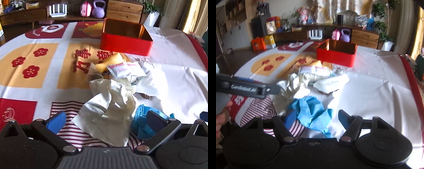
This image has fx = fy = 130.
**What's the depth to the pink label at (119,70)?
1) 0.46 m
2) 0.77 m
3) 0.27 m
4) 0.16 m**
3) 0.27 m

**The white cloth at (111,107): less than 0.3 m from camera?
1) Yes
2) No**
1) Yes

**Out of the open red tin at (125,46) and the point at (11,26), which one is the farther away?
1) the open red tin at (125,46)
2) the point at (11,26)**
2) the point at (11,26)

